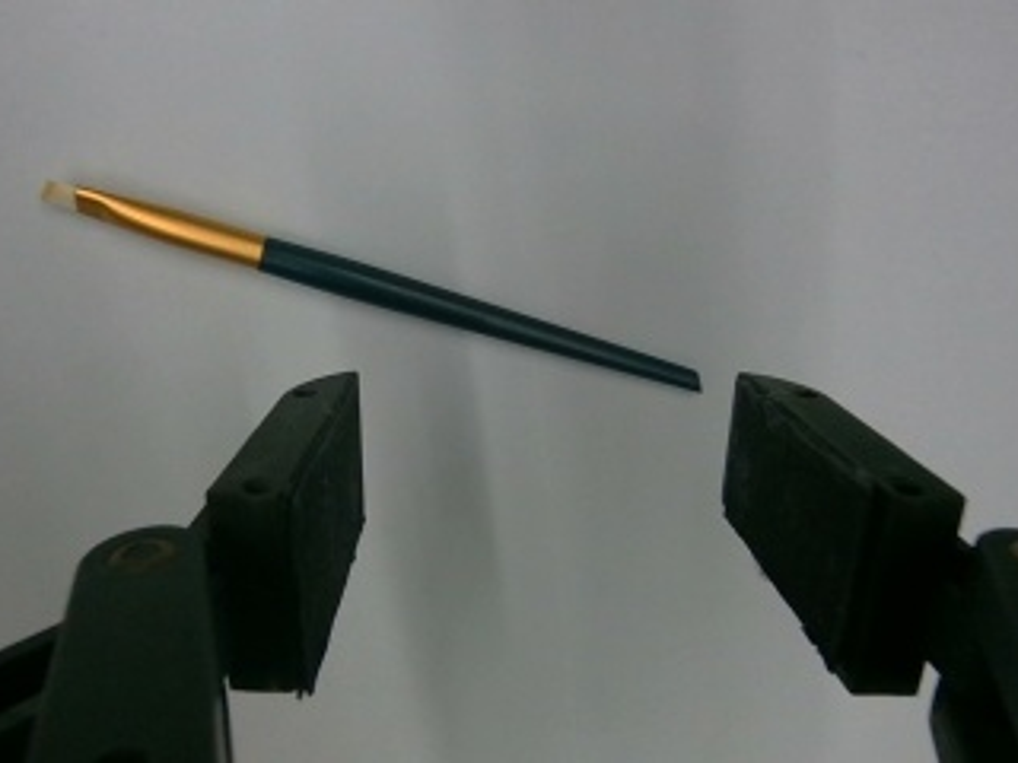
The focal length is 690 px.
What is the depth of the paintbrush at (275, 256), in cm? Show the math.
Actual size ≈ 14.6 cm
Endpoints: (47, 189), (696, 381)
Size in the image = √((696 − 47)² + (381 − 189)²) = 677 px
Depth = focal length × actual size / size in the image = 690 × 14.6 / 677 = 14.9 cm
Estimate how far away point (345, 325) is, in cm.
15.0
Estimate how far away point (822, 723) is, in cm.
20.3
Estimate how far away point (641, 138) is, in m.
0.15
